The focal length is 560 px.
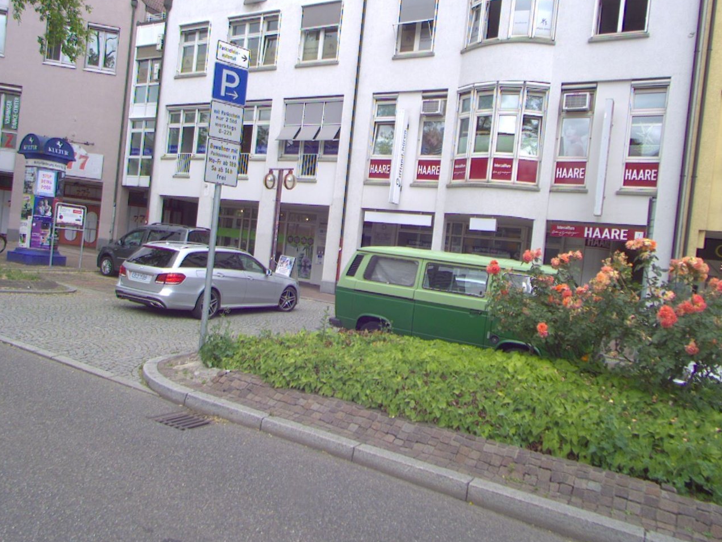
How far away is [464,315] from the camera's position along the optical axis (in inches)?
352

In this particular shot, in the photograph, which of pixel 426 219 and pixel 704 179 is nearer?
pixel 704 179

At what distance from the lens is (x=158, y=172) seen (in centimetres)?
2453

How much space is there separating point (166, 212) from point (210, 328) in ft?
71.4

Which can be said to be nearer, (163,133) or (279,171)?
(279,171)

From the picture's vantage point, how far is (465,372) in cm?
558

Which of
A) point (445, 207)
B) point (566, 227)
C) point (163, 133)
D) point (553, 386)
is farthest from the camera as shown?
point (163, 133)

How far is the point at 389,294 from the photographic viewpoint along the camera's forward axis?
9572 mm

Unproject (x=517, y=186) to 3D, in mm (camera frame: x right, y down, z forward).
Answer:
(4612, -2398, 16649)

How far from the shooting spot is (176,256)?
1121 cm

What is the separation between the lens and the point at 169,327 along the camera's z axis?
10.1 meters

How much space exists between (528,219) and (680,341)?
12491 mm

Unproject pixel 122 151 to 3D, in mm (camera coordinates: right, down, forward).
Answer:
(-11868, -5731, 27429)

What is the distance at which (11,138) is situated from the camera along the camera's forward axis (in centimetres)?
2655

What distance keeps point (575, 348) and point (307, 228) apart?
24.2 m

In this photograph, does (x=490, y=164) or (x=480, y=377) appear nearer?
(x=480, y=377)

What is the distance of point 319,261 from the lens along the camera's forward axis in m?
23.4

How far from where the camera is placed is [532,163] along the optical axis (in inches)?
663

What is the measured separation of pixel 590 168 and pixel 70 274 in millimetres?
15747

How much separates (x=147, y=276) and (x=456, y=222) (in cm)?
1250

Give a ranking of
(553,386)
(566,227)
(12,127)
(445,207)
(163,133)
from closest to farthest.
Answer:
(553,386) < (566,227) < (445,207) < (163,133) < (12,127)

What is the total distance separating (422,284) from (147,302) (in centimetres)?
548

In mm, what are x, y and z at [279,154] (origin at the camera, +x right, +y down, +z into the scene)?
(-3135, -4319, 21466)
